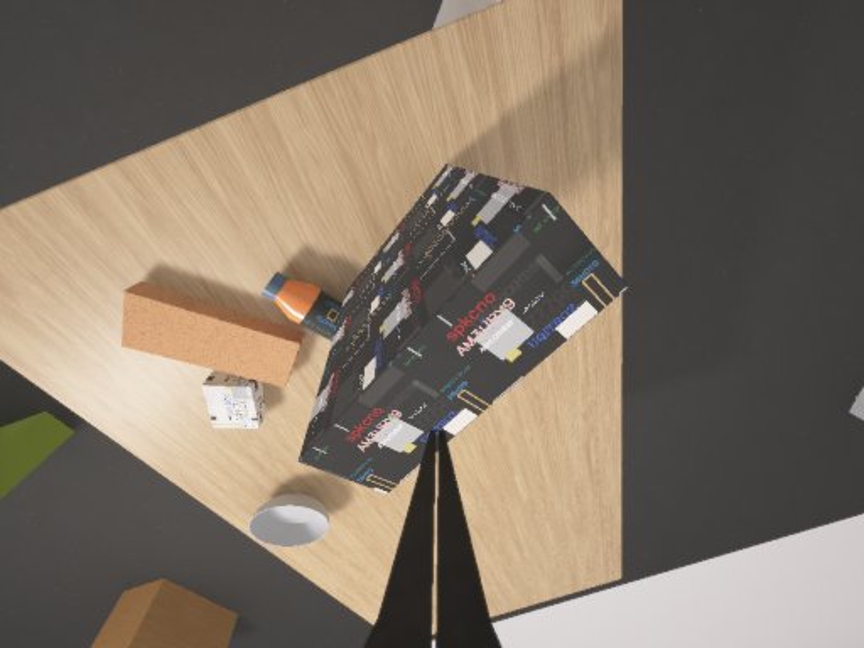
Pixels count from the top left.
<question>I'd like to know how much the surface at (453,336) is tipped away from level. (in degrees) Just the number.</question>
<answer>0</answer>
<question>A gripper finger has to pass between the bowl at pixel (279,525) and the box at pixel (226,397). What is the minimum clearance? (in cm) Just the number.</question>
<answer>17</answer>
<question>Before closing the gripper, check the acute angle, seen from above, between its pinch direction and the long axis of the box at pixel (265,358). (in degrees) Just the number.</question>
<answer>26</answer>
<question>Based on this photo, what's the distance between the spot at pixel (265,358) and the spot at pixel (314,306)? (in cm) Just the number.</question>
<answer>10</answer>
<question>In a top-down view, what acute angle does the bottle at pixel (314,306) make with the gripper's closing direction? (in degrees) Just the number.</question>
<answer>40</answer>
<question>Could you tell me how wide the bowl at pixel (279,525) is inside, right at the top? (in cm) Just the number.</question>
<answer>13</answer>
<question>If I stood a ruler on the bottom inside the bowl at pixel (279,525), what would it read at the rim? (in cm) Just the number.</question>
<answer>3</answer>
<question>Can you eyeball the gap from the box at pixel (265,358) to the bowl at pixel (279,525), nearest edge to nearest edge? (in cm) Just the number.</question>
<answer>24</answer>
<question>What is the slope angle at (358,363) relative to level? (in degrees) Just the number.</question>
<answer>90</answer>
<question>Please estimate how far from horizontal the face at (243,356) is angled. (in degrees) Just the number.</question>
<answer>0</answer>
